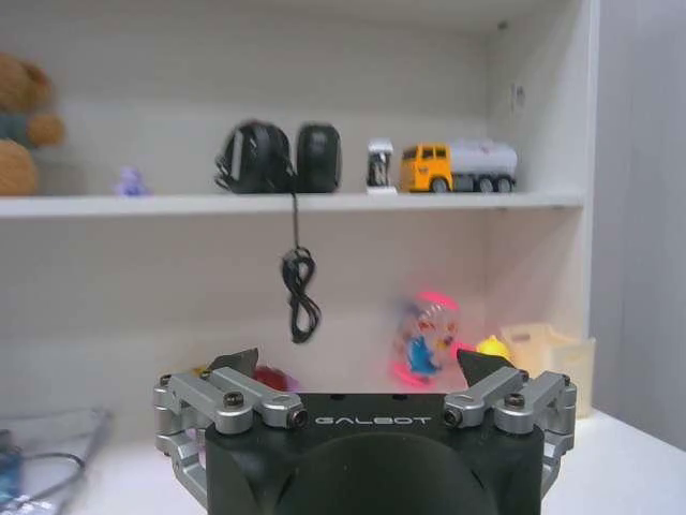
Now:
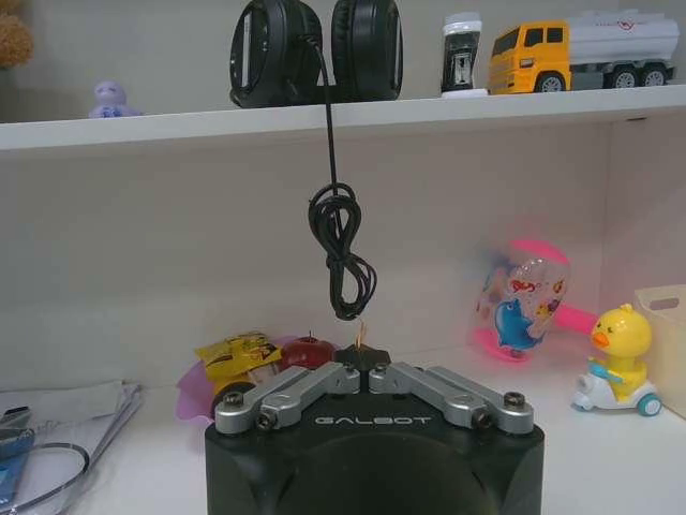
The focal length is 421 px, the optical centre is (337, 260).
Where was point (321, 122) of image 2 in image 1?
[286, 206]
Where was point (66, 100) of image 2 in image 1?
[73, 170]
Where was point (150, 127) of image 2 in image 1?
[173, 204]
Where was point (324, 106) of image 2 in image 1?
[290, 195]
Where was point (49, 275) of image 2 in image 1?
[36, 313]
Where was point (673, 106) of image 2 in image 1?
[508, 207]
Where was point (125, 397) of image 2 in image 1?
[99, 420]
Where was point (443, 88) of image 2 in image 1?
[368, 185]
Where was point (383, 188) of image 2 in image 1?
[322, 249]
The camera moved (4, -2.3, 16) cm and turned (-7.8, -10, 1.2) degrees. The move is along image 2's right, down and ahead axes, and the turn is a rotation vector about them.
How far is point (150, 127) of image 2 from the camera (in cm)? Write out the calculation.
Match in image 1: (173, 204)
Lens distortion: small
Without the rotation = (173, 204) rotated by (7.8, 10, -1.2) degrees = (248, 151)
Disparity in x = 248 - 150 = 98 px
Pixels from centre = 248 - 337 = -89 px
Depth = (focal length * move right - pixels from centre * move ahead) / disparity = (421 * 4 - (-89) * 16) / 98 = (1684 - (-1424)) / 98 = 3108 / 98 = 31.7 cm
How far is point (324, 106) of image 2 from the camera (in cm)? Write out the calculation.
Match in image 1: (290, 195)
Lens distortion: small
Without the rotation = (290, 195) rotated by (7.8, 10, -1.2) degrees = (362, 135)
Disparity in x = 362 - 324 = 38 px
Pixels from centre = 362 - 337 = 25 px
Depth = (focal length * move right - pixels from centre * move ahead) / disparity = (421 * 4 - 25 * 16) / 38 = (1684 - 400) / 38 = 1284 / 38 = 33.8 cm
